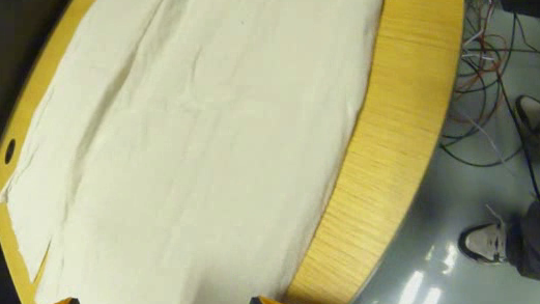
Compute the depth of the bench at (413, 88) in camera coordinates. No need to be exact.

Around 16 centimeters

Compute the depth of the trousers at (206, 128) in camera coordinates. No need to be exact.

Around 23 centimeters

Compute the depth of the point at (11, 141) in camera coordinates. No need to be exact.

Around 52 centimeters

Compute the depth of the point at (248, 138) in camera coordinates. No need to be exact.

Around 21 centimeters

